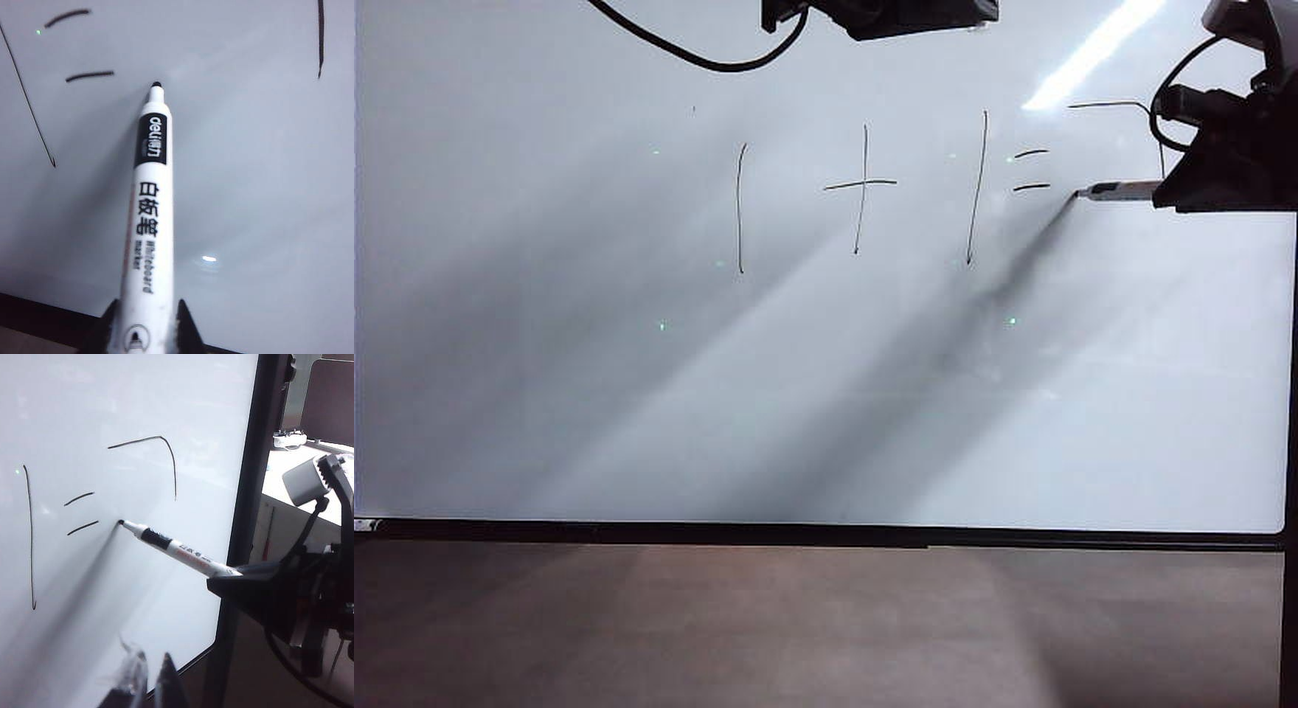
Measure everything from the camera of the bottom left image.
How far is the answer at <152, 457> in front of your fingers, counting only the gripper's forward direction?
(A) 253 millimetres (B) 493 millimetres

(A) 253 millimetres

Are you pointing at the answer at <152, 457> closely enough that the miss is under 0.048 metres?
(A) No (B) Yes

(B) Yes

